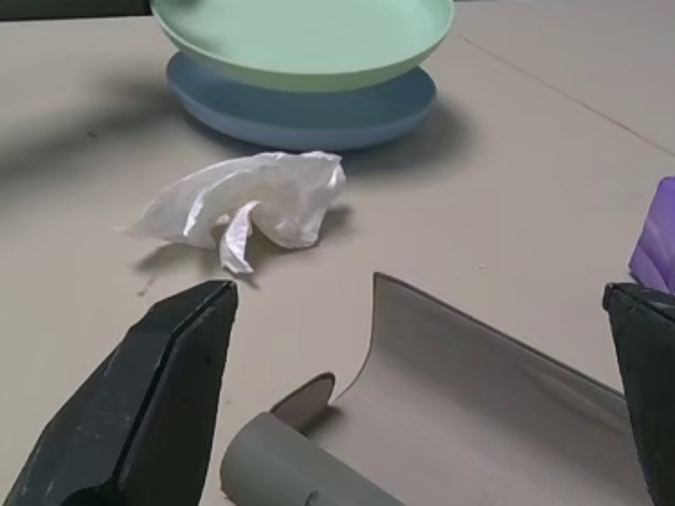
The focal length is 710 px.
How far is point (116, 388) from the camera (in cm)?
8.9
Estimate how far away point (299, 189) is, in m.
0.351
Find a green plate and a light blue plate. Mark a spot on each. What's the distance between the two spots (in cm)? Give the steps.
Green plate: pixel (290, 11), depth ≈ 49.4 cm
Light blue plate: pixel (382, 112), depth ≈ 46.6 cm
Offset in the image plane ≈ 9.8 cm
Depth offset = 49.4 - 46.6 = 2.8 cm
Straight-line distance = √(offset in the image plane² + depth offset²) = √(9.8² + 2.8²) = 10.2 cm
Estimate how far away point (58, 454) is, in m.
0.078
